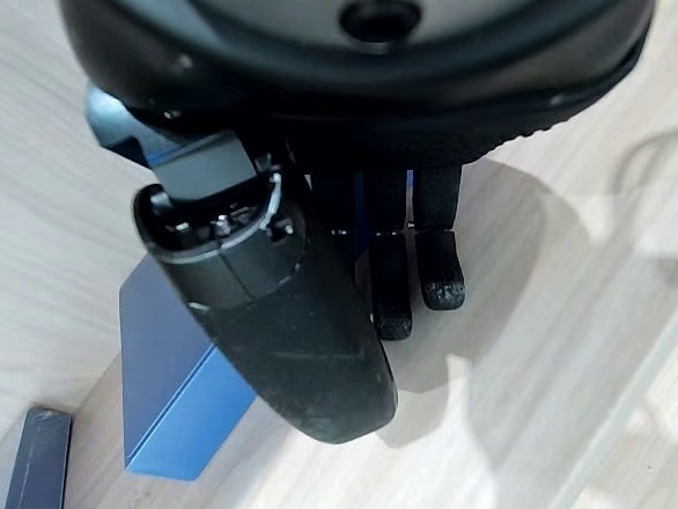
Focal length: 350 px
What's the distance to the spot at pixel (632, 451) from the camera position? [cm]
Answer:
That's 8.1 centimeters.
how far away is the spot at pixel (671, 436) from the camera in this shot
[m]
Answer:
0.078 meters.
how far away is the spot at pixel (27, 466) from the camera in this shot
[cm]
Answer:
28.4 centimeters from the camera.
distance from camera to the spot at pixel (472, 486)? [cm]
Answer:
It's about 9.9 centimeters away.
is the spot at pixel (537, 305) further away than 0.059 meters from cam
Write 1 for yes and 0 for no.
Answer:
1
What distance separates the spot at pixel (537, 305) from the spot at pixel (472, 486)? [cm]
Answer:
Roughly 5.9 centimeters in a straight line.
